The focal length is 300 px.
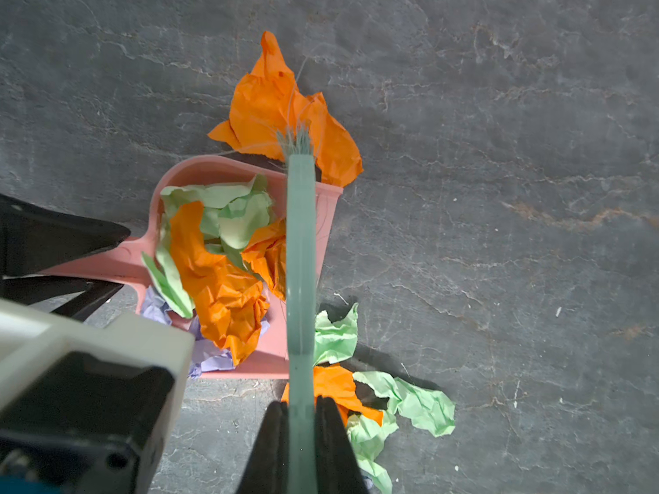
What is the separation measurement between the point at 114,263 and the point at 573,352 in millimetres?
388

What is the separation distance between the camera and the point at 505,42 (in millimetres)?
258

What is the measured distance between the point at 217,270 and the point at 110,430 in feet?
0.381

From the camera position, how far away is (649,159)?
0.987ft

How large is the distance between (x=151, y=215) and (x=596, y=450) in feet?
1.470

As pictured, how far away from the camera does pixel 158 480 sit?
0.737ft

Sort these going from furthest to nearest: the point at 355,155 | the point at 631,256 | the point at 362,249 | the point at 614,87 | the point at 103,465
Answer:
the point at 631,256 > the point at 614,87 > the point at 362,249 > the point at 355,155 > the point at 103,465

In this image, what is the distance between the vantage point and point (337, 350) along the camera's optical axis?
0.791 ft

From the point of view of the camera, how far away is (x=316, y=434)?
0.078 m

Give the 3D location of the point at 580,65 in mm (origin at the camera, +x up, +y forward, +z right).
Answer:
(145, 276, 212)

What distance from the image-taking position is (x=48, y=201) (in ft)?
0.622

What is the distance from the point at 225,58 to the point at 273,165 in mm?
80

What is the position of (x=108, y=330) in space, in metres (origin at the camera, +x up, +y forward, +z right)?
(-0.022, 0.079, -0.064)

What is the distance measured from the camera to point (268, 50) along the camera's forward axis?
0.200 meters

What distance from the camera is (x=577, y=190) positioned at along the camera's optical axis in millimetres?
287

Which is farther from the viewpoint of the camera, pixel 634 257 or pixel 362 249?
pixel 634 257

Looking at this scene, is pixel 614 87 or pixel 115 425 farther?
pixel 614 87

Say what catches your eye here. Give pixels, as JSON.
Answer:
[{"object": "green brush", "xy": [300, 257]}]
